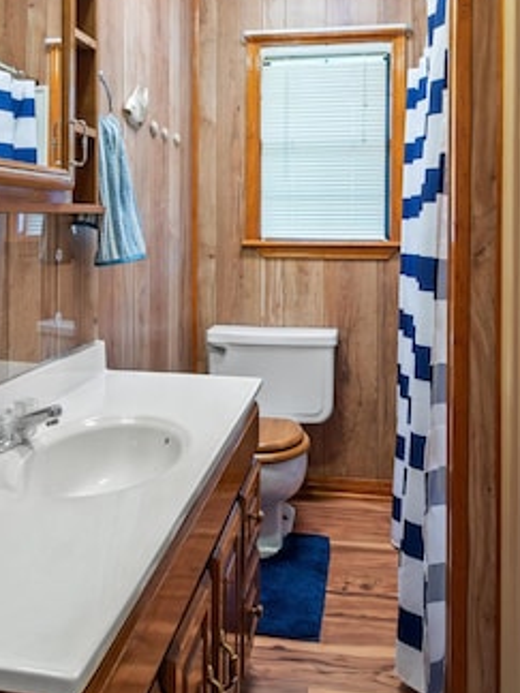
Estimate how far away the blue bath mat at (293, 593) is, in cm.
226.0
